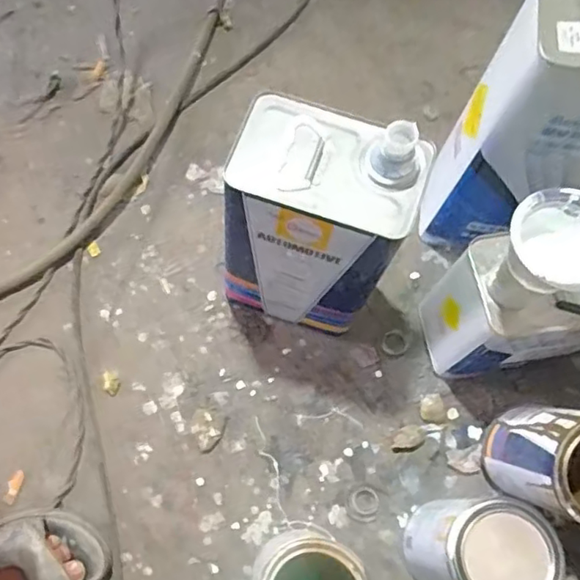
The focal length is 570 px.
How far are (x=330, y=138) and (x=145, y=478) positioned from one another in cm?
41.7

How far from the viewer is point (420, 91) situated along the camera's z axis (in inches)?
35.44

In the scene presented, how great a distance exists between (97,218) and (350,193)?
0.395m

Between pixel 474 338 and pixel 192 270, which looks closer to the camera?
pixel 474 338

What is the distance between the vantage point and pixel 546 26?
52.5cm

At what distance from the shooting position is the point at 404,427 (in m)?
0.683

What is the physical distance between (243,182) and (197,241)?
271 mm

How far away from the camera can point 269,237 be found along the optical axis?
1.794ft

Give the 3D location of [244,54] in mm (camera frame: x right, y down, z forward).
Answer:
(-75, -340, 894)

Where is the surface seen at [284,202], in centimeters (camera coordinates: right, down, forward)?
(-0.9, -7.1, 49.8)

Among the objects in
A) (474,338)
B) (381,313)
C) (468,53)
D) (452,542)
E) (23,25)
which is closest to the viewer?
(452,542)

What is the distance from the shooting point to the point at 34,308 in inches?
27.42

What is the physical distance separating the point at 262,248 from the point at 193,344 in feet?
0.631

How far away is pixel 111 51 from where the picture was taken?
85.6 centimetres

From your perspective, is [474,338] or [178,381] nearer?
[474,338]

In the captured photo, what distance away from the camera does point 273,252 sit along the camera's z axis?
571mm

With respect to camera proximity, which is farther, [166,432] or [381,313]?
[381,313]

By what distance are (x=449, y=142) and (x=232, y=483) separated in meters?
0.467

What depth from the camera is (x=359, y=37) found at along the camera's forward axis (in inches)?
36.38

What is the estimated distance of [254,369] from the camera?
695 mm

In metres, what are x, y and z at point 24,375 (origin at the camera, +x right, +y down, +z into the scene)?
(-0.333, 0.107, 0.666)

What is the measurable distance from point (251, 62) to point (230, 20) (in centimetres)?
7.7

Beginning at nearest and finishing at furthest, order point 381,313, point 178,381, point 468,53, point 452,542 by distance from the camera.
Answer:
1. point 452,542
2. point 178,381
3. point 381,313
4. point 468,53
